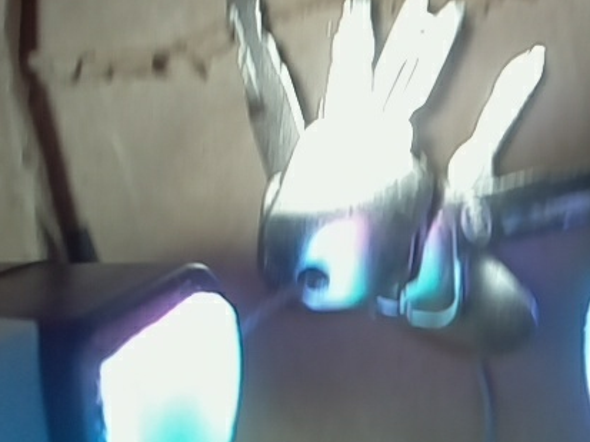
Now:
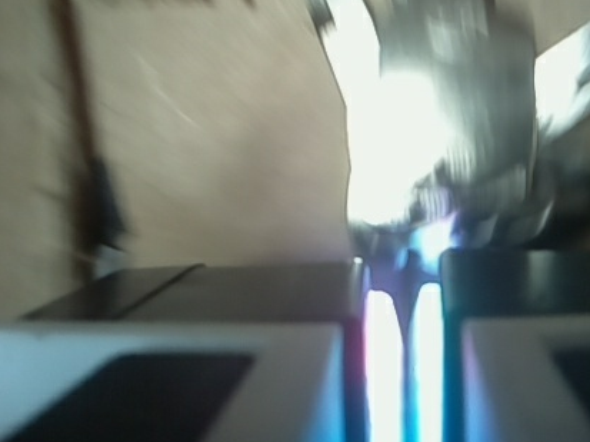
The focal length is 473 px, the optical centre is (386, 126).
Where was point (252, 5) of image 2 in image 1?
[206, 78]
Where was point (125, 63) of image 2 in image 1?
[97, 141]
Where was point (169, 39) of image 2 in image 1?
[135, 116]
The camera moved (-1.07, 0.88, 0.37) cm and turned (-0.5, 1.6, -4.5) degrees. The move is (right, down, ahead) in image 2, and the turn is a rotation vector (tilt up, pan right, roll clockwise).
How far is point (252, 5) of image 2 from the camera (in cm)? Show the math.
Match in image 1: (206, 78)
Lens distortion: small
Corrected for the turn = (206, 78) rotated by (0.5, -1.6, 4.5) degrees = (195, 59)
Shift in x = 195 - 252 = -57 px
Pixels from centre = 195 - 386 = -191 px
Depth = (focal length * move right - pixels from centre * move ahead) / shift = (473 * (-1.07) - (-191) * 0.37) / (-57) = (-506.11 - (-70.67)) / (-57) = -435.44 / (-57) = 7.6 cm
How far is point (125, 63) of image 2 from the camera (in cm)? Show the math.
Match in image 1: (97, 141)
Lens distortion: too large to triangulate
Depth by eye ≈ 8.0 cm
